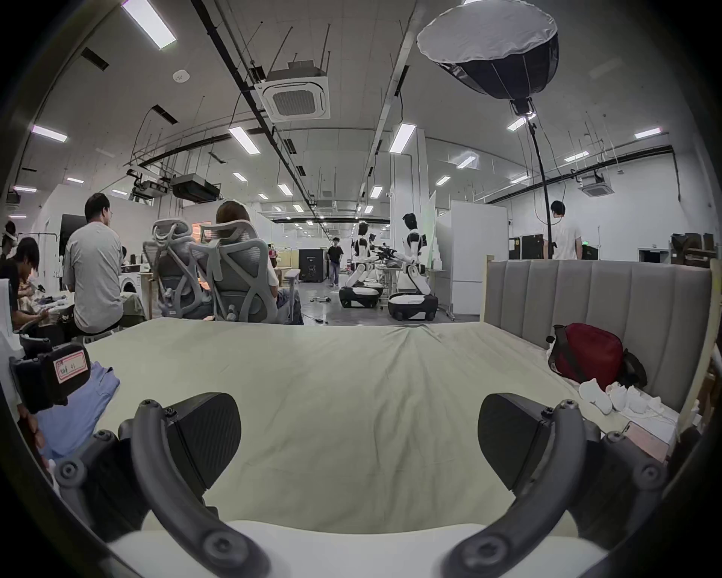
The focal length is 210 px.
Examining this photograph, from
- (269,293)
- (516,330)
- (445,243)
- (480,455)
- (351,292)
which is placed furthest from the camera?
(351,292)

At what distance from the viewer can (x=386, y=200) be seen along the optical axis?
681.3 centimetres

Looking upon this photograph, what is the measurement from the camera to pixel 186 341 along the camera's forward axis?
67.4 cm

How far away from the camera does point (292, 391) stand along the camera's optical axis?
0.462m

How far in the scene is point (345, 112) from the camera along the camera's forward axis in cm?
421.6

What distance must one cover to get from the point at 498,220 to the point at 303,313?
3403 millimetres

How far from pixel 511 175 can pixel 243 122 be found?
8292 mm

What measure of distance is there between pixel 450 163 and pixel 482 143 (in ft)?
4.267

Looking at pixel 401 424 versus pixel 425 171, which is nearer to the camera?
pixel 401 424

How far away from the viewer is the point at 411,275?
2984mm

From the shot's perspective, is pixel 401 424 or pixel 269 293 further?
pixel 269 293

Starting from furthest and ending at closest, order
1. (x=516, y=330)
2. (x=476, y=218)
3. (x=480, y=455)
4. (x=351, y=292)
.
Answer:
(x=351, y=292)
(x=476, y=218)
(x=516, y=330)
(x=480, y=455)

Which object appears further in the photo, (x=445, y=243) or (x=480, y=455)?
(x=445, y=243)

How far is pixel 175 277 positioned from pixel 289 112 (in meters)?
2.982

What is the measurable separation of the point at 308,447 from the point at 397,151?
520.8cm

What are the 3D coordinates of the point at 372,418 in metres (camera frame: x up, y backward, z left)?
(-0.258, -0.378, -0.024)

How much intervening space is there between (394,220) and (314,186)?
363.7 centimetres

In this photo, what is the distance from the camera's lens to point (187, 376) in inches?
17.30

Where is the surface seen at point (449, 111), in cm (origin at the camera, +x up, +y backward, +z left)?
(446.8, -383.1, -222.8)

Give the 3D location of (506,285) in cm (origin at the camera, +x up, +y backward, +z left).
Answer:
(2.1, -87.3, -69.7)

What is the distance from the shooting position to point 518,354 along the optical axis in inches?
24.10

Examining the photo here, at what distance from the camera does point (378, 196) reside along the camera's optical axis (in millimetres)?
6814

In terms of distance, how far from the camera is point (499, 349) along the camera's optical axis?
0.682m
